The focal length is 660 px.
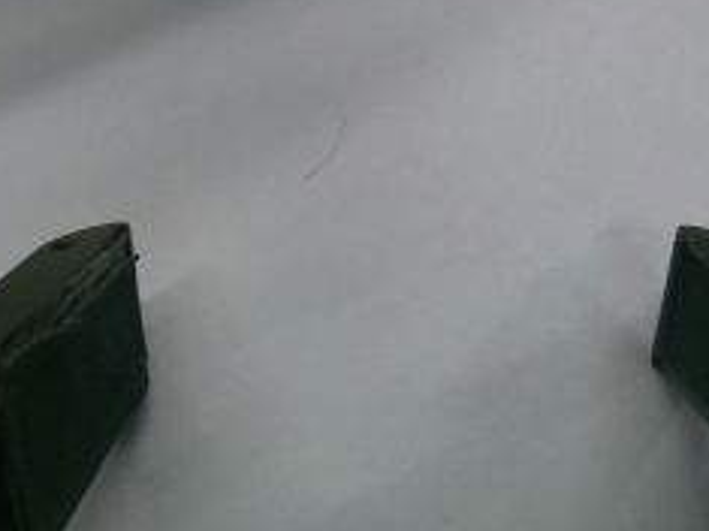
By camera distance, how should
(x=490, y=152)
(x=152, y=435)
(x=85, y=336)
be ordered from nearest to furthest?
(x=85, y=336) → (x=152, y=435) → (x=490, y=152)

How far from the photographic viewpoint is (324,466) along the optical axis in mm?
96

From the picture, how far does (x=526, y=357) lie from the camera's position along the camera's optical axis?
0.339ft

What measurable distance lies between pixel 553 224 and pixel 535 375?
0.028 m

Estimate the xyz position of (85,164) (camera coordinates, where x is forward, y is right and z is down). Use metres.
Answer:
(0.118, -0.048, -0.018)

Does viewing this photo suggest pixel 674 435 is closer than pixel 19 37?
Yes

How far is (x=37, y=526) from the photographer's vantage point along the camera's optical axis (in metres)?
0.063

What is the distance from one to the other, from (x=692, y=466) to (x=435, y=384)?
4.0 cm

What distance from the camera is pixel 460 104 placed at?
0.410 feet

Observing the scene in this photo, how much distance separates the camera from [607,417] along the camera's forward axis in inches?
3.91

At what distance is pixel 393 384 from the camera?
0.332 ft

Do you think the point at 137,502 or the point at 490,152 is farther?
the point at 490,152

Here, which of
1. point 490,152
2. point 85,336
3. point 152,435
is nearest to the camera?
point 85,336

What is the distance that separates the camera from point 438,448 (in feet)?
0.318

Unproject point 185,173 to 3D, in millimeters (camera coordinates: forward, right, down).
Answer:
(117, -30, -16)

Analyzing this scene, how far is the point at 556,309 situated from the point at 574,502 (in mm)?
30

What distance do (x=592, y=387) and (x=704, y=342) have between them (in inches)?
1.02

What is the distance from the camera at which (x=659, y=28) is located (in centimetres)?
13.4

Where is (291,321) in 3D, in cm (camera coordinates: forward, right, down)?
(10.5, -1.0, 0.9)

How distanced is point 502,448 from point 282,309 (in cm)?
4.0

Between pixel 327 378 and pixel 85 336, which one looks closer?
pixel 85 336

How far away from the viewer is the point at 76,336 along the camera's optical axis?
2.81 inches

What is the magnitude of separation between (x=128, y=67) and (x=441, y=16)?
6.4cm
